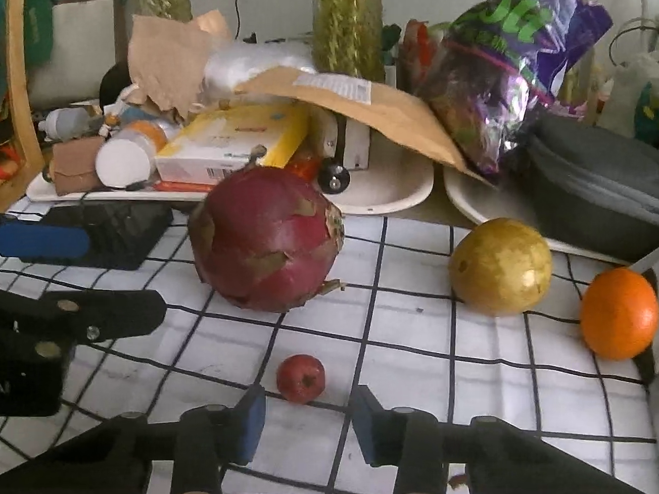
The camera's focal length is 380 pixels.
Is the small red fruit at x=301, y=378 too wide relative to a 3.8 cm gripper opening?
no

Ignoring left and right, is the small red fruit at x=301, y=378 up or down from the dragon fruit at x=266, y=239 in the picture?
down

